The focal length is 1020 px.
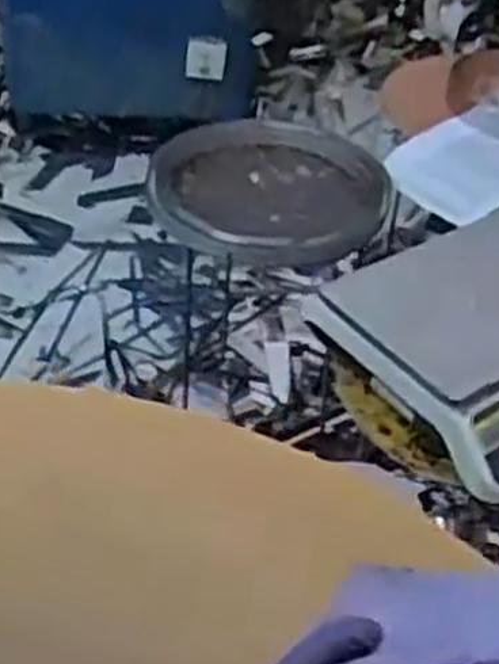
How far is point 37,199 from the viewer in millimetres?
2328

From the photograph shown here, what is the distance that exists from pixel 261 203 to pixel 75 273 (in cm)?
76.5

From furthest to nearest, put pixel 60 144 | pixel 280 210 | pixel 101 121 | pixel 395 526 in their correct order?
pixel 101 121 → pixel 60 144 → pixel 280 210 → pixel 395 526

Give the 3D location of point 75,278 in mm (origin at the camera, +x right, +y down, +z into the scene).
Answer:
(-365, -112, 2134)

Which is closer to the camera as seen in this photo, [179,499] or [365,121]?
[179,499]

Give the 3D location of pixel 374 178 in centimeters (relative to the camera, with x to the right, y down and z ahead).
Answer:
(19.6, -24.1, 159.8)

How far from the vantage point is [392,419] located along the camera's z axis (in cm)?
118.1

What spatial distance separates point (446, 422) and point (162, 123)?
72.25 inches

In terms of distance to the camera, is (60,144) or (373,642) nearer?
(373,642)

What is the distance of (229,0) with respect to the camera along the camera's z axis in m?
2.418

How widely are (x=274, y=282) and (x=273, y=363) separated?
7.02 inches

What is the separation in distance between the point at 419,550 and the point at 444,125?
121.8cm

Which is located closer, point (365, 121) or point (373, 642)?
point (373, 642)

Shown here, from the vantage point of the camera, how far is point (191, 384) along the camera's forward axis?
1.851 m

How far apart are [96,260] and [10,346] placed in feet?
1.085

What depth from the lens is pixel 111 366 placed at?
1881 mm

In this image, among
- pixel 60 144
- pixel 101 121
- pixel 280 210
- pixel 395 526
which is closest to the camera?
pixel 395 526

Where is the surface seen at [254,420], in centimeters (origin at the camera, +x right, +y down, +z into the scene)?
(0.8, 15.4, 177.0)

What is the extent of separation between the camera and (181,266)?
2.056 m

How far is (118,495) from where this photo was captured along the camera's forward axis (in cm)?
59.1

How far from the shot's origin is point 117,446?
596 mm

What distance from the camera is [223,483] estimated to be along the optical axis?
0.594 meters

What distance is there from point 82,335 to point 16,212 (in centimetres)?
46.6
